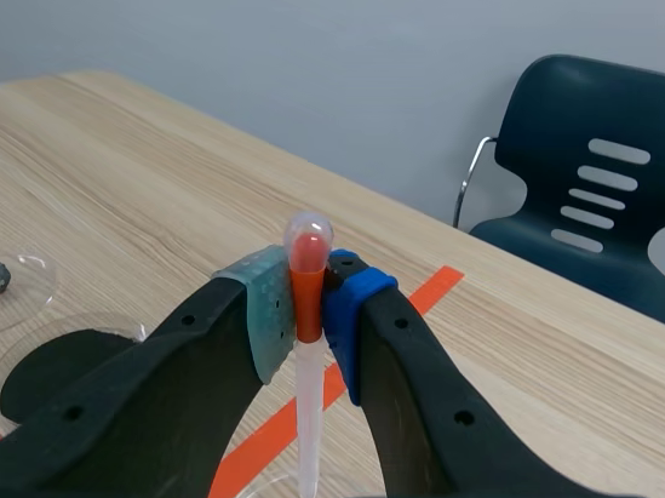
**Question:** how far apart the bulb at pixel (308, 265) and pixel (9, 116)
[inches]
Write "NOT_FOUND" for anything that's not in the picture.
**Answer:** 25.6 inches.

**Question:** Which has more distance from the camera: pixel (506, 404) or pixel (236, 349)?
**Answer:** Pixel (506, 404).

